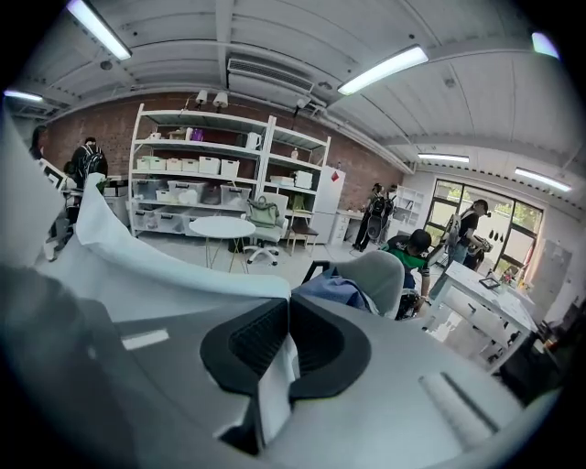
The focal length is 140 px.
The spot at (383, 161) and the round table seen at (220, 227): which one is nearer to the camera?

the round table seen at (220, 227)

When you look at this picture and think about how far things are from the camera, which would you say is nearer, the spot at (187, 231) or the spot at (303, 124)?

the spot at (187, 231)

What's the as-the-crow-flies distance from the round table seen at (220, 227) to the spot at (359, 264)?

0.96 m

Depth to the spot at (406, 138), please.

2.17 m

